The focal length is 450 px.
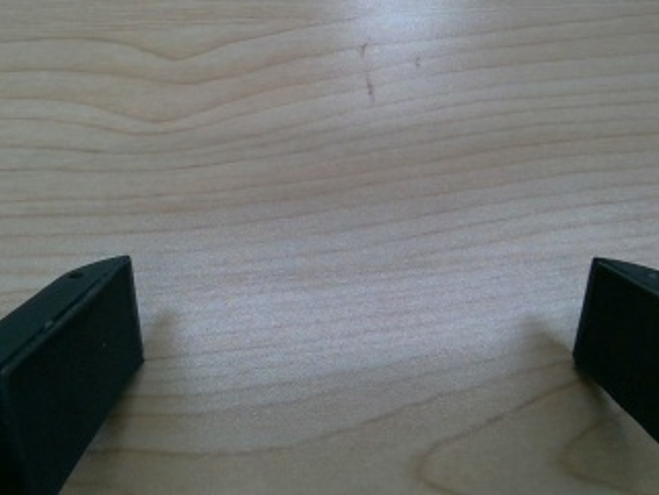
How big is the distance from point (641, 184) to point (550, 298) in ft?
0.14

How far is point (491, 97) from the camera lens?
129mm

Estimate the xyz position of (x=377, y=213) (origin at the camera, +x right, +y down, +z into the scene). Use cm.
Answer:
(1.2, -0.8, 11.1)

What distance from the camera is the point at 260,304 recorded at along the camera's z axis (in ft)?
0.33

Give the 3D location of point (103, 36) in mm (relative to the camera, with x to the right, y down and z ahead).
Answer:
(-71, -66, 136)

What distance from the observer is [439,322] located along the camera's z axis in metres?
0.10

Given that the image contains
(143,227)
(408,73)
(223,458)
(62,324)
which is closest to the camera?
(62,324)

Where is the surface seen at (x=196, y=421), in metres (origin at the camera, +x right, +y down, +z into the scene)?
(-0.027, 0.035, 0.088)

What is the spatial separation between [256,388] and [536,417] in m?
0.06

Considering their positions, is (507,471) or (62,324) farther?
(507,471)

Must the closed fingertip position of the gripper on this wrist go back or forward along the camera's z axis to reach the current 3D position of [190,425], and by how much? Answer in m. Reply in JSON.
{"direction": "back", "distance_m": 0.025}

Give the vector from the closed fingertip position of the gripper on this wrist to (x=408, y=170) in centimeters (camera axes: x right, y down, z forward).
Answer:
(1.4, -2.7, 0.4)

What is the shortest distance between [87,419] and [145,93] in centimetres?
9.3

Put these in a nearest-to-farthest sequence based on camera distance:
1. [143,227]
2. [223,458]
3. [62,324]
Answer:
[62,324] < [223,458] < [143,227]

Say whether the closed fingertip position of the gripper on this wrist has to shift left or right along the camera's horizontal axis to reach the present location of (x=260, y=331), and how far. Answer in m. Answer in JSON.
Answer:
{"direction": "left", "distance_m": 0.022}

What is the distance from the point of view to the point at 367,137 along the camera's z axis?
12.1 centimetres

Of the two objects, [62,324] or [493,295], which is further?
[493,295]

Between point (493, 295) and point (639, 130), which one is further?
point (639, 130)

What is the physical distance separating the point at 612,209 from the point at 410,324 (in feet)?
0.20

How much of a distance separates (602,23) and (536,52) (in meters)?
0.03

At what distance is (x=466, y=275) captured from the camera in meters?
0.10

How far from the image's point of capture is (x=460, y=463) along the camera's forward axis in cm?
8.6

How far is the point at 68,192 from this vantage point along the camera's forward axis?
11.1 centimetres

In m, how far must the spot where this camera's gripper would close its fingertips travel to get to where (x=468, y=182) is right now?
0.04

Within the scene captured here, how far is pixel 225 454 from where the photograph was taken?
3.37 inches

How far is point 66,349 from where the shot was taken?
0.06 metres

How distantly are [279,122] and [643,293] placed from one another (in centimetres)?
9.2
